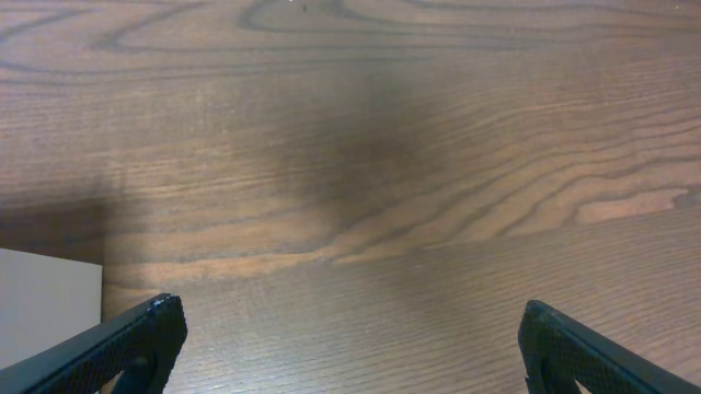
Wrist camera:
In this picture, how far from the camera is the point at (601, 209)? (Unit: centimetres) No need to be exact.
Approximately 33 centimetres.
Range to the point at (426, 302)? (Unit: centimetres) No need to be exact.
Approximately 29 centimetres.
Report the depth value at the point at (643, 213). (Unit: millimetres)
329 millimetres from the camera.
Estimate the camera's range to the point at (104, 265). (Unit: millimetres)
The camera is 282 millimetres from the point at (104, 265).
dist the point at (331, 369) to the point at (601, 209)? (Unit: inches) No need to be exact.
Roughly 11 inches.
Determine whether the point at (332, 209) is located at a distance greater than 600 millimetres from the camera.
nope
